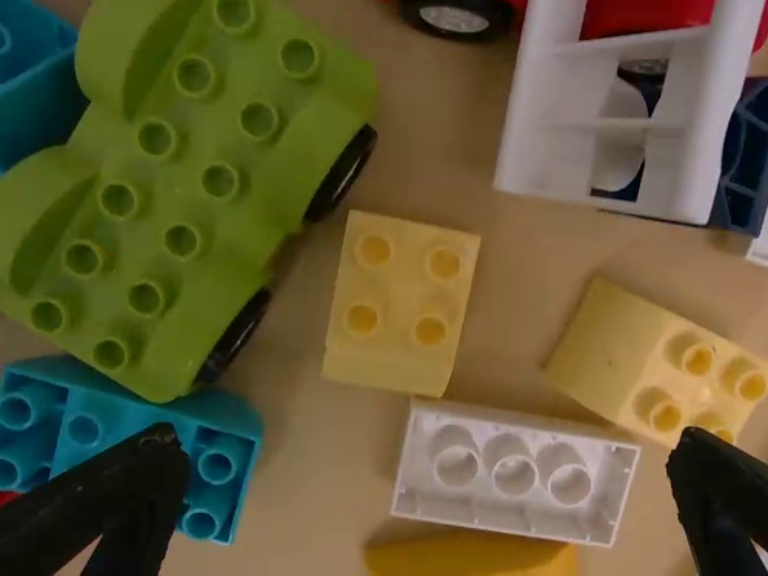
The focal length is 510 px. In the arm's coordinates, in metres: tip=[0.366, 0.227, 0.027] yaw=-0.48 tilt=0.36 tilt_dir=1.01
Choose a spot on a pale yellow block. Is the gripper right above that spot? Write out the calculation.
Pale yellow block: pixel (403, 302)
Spot straight below the gripper: (422, 392)
Error right in the picture ~ -0.005 m
Error up in the picture ~ 0.025 m
Picture right, in the arm's axes = (cos(yaw), sin(yaw)) = (cos(-0.48), sin(-0.48)) = (0.887, -0.462)
Picture up, in the arm's axes = (-sin(yaw), cos(yaw)) = (0.462, 0.887)
Move = error right * picture right + error up * picture up = -0.005 * (0.887, -0.462) + 0.025 * (0.462, 0.887) = (0.007, 0.024) m
New position = tip + move = (0.366, 0.227) + (0.007, 0.024) = (0.373, 0.251) m
Distance to move = sqrt(0.007**2 + 0.024**2) = 0.025 m
Lined up (within 0.02 m)? 0.025 >= 0.02, so no
